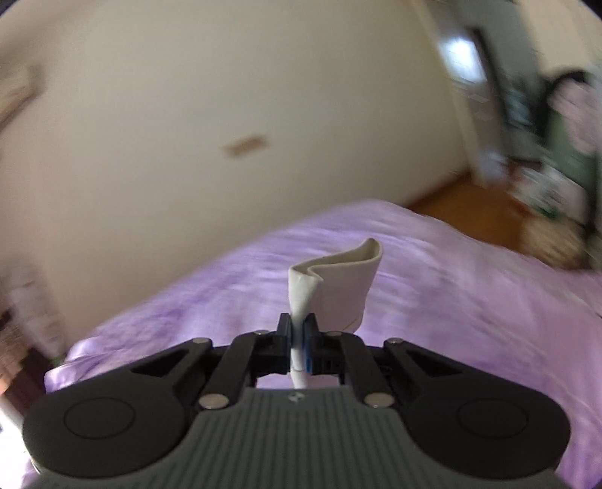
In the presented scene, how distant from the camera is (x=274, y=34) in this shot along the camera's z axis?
1.545m

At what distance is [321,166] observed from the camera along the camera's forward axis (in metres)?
1.916

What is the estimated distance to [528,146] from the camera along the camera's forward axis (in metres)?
2.121

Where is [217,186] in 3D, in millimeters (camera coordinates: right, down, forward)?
(-529, -434, 1770)

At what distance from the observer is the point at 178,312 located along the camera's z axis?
919 mm

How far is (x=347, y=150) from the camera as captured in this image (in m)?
1.929

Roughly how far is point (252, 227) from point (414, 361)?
1.869 metres

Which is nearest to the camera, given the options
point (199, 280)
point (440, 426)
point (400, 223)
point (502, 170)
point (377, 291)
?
point (440, 426)

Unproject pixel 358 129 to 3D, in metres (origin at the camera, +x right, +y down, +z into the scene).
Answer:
(0.444, -0.910, 1.902)

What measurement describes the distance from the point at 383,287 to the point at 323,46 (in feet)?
6.290

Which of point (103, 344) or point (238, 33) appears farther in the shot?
point (238, 33)

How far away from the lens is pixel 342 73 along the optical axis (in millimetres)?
1749

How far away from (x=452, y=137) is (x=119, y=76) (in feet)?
8.966

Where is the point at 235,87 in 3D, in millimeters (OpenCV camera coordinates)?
(-412, -1100, 1611)

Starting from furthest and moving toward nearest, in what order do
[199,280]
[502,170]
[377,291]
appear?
[502,170], [199,280], [377,291]

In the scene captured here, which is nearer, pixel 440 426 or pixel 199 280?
pixel 440 426

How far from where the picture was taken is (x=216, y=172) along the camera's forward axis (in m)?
1.744

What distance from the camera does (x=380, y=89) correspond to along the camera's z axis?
184.7cm

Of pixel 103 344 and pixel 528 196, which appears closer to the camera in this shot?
pixel 103 344

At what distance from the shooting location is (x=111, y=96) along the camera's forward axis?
1.365m

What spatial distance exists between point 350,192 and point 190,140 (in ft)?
3.890

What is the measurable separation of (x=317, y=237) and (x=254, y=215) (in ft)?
3.420

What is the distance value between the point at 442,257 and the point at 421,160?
6.032 ft
